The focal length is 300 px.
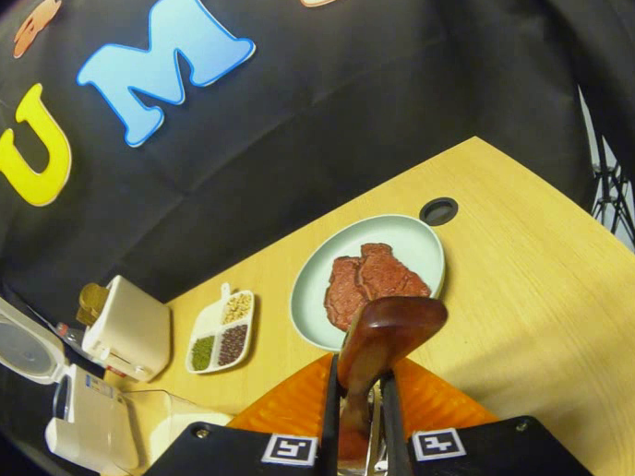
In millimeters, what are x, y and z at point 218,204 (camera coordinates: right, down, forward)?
(-217, -81, 618)

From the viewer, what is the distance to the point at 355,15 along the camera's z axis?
15.54 inches

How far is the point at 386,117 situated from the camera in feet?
1.692

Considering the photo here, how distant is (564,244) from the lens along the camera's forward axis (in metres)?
0.219

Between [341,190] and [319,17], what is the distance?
410 mm

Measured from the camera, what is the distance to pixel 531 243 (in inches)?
9.74

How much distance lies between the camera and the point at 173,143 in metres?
0.543

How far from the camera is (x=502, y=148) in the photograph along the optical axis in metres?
0.489

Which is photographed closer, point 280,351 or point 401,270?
point 401,270

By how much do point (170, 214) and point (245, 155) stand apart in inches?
9.38

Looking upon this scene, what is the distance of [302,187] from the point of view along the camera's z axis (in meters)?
0.606

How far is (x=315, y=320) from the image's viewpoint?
34.4 centimetres

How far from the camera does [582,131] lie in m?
0.385

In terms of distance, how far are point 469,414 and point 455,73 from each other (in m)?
0.599

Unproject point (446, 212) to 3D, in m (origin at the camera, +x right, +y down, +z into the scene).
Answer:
(0.165, -0.037, 0.357)

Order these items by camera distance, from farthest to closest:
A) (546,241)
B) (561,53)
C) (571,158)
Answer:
(571,158) → (561,53) → (546,241)

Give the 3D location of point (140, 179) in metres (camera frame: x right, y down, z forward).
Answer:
(-0.403, -0.144, 0.572)

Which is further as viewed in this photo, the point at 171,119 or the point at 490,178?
the point at 171,119

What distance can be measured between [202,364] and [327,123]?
0.527 m

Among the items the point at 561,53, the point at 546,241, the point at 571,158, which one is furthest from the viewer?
the point at 571,158

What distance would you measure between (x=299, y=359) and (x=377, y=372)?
0.850ft

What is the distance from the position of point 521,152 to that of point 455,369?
51.2 centimetres

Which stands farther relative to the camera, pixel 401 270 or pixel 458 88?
pixel 458 88
